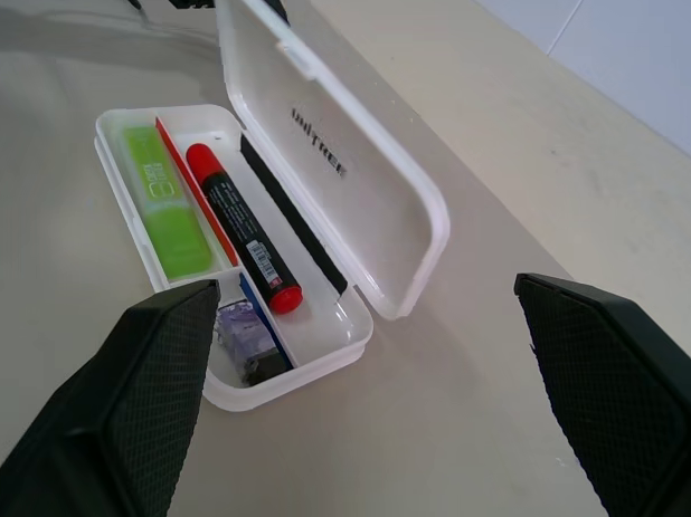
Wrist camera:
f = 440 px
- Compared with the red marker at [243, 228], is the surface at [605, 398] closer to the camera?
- yes
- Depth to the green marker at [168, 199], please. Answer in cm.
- 25 centimeters
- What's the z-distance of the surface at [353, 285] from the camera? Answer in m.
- 0.26 meters
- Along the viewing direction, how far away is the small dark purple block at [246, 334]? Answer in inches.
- 8 inches
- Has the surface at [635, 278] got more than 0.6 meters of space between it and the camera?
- no
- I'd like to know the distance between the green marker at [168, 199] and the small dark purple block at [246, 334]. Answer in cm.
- 10 centimeters
